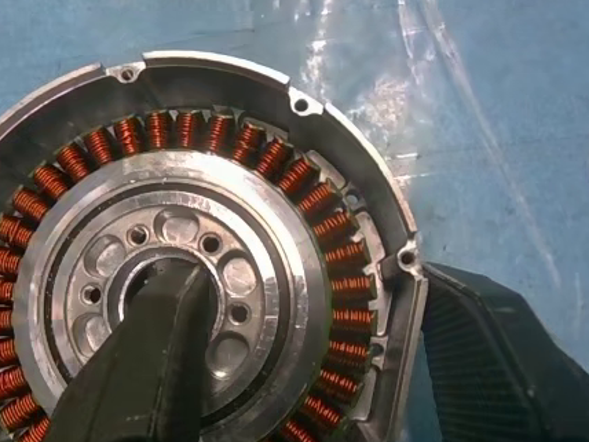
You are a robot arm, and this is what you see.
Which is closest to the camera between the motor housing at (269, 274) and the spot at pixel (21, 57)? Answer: motor housing at (269, 274)
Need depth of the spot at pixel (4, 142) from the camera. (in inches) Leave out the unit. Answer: 4.2
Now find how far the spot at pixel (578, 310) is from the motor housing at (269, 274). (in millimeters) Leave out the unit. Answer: 65
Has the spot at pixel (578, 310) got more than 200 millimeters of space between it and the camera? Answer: No
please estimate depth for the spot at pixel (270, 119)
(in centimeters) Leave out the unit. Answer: 11.1
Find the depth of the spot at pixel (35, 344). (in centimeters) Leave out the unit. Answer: 10.0
